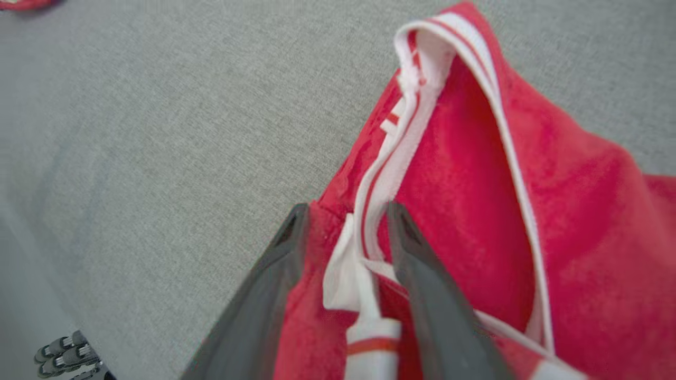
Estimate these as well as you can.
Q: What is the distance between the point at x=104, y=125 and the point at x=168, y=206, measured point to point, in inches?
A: ~3.4 inches
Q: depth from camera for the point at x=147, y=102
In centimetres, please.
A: ~16.9 centimetres
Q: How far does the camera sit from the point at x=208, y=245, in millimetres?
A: ~141 millimetres
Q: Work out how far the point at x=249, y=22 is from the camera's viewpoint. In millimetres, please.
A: ~164 millimetres
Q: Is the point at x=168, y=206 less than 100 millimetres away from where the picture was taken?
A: no
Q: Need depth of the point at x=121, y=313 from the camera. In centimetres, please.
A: ~15.3 centimetres
